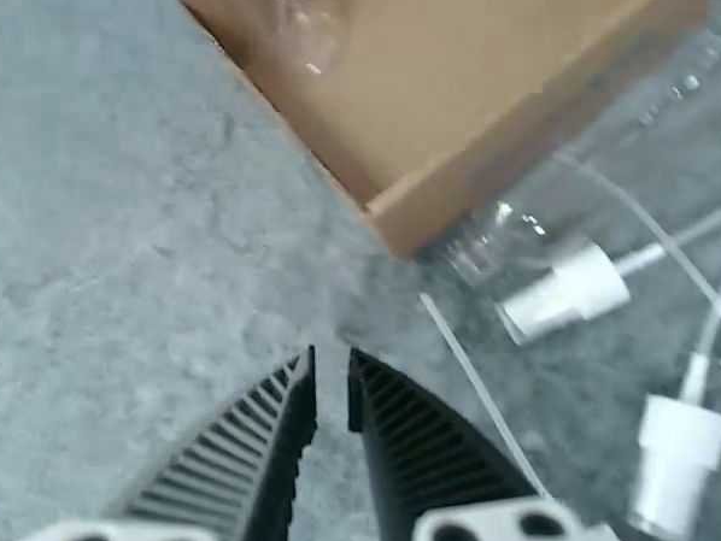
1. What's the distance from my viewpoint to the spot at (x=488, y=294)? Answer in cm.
21.6
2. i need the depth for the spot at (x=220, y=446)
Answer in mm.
91
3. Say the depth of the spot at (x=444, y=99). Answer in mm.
248
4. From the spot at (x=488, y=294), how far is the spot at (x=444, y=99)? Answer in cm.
9.5
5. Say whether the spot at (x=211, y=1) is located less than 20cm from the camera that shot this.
No
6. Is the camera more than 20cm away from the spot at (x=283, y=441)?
No
